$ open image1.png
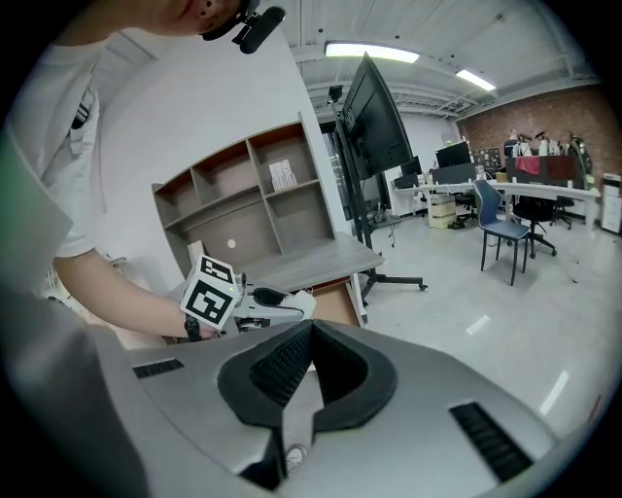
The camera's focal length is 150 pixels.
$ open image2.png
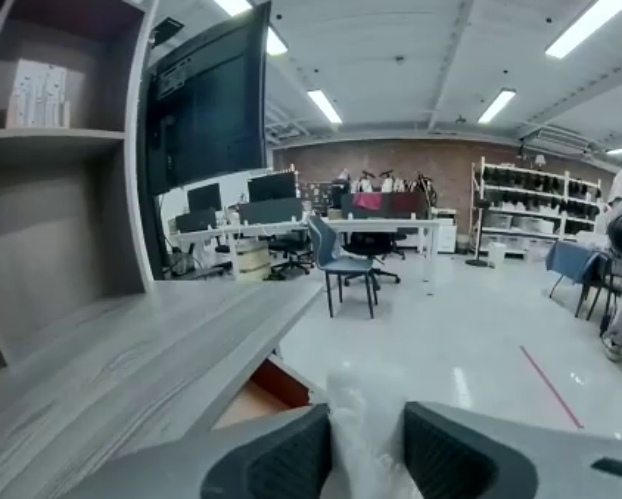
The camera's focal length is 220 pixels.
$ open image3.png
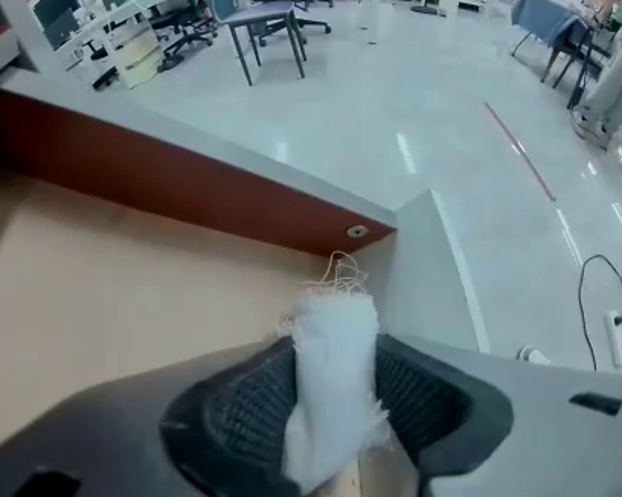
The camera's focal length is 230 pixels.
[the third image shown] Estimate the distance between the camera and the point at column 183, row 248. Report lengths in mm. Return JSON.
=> {"value_mm": 117}
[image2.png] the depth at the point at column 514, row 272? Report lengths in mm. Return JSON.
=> {"value_mm": 2572}
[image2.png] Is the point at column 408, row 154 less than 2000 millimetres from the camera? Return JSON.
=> {"value": false}
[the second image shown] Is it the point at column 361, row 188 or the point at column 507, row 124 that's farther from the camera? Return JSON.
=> {"value": "point at column 507, row 124"}
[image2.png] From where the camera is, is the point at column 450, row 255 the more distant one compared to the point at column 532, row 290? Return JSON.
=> {"value": true}
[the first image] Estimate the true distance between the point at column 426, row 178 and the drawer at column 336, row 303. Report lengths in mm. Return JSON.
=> {"value_mm": 2889}
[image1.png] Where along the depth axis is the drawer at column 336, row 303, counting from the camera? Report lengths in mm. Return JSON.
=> {"value_mm": 456}
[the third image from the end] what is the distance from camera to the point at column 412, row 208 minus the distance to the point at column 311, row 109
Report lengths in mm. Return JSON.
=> {"value_mm": 2745}
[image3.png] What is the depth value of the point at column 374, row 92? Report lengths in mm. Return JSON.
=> {"value_mm": 1099}
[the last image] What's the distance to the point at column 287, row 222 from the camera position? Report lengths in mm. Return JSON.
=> {"value_mm": 125}
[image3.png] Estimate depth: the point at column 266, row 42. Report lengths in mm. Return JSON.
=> {"value_mm": 1681}
